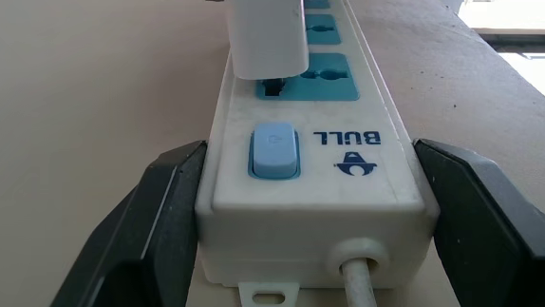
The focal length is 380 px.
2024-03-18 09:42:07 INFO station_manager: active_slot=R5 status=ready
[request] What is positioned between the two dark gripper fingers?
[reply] A white power strip
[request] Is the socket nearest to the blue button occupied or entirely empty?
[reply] Occupied by a white plug
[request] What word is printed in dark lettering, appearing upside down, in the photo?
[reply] BULL
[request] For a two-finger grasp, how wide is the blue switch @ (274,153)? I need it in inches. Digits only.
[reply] 0.5
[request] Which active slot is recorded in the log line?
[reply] R5
